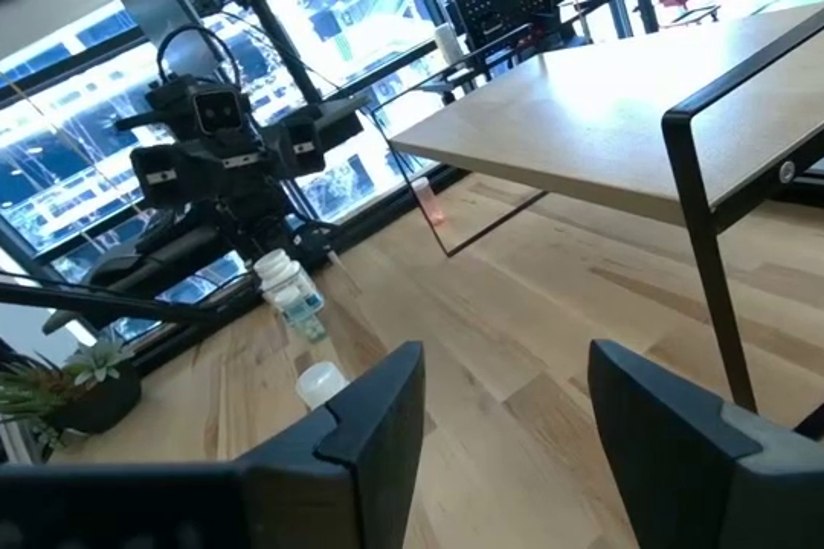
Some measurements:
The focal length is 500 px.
Tell me the distance between the camera and the white cap seen at [324, 382]. In millimeters, please. -> about 350 mm
do i go right to grab the white cap seen at [324, 382]? (yes/no) -> no
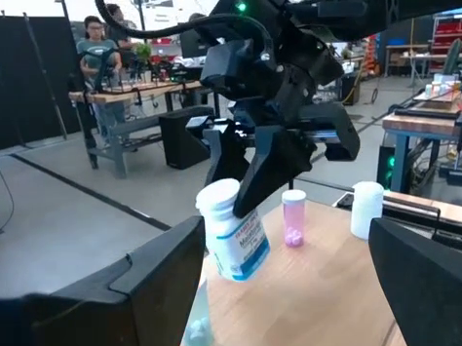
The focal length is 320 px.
Tell me the distance between the camera and the pink-capped bottle. In millimeters, please. -> about 348 mm
do i go right to grab the white cap seen at [216, 196]? (yes/no) -> no
